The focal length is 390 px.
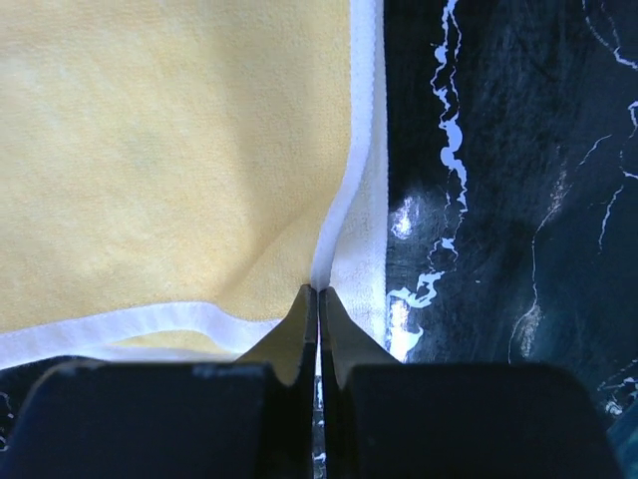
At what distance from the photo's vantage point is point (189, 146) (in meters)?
0.150

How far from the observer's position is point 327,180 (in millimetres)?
148

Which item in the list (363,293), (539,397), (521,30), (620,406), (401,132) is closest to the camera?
(539,397)

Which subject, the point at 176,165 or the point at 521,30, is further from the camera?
the point at 176,165

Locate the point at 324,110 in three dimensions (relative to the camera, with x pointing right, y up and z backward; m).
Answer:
(0.001, 0.046, -0.136)

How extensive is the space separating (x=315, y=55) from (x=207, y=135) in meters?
0.050

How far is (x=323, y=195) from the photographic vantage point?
151 millimetres

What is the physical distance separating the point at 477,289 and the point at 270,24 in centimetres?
13.1

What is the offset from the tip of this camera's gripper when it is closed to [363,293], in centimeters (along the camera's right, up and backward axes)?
(2.0, -0.3, -2.7)

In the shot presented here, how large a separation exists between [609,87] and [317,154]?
9.5 centimetres

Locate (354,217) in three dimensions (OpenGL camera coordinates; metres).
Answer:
(0.012, 0.011, -0.154)

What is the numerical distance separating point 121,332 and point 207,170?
0.114 metres

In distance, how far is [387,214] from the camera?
156mm

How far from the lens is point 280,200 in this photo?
6.11 inches

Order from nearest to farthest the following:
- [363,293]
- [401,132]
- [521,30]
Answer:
[521,30]
[401,132]
[363,293]

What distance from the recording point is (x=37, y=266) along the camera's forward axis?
0.191 metres

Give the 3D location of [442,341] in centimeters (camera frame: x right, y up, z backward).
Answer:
(5.8, -4.8, -19.1)

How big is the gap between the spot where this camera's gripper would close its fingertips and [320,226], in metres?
0.027

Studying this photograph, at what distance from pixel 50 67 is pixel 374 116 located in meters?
0.117

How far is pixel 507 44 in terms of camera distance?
11.7cm

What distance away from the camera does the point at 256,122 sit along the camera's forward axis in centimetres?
14.1

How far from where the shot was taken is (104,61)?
0.135 m

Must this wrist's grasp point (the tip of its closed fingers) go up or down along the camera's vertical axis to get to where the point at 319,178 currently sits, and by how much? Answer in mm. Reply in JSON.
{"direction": "up", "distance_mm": 44}

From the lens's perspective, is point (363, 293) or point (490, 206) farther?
point (363, 293)

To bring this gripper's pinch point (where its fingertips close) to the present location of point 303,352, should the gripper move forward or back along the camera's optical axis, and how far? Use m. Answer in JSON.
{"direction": "back", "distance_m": 0.065}

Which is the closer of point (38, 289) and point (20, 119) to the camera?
point (20, 119)
